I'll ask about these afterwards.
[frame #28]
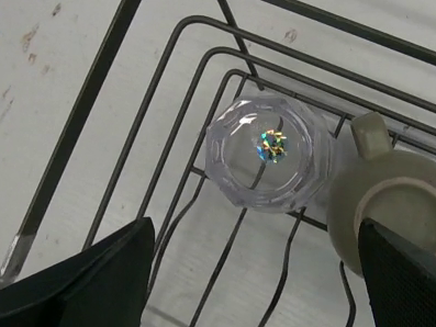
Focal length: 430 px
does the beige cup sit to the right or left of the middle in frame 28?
Right
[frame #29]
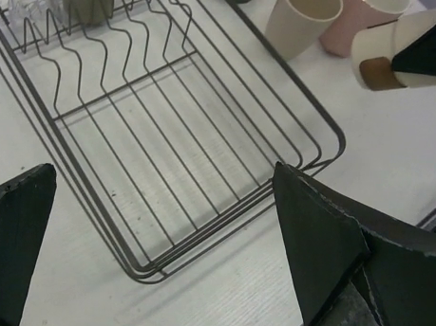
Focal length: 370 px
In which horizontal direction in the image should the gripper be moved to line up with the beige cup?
Right
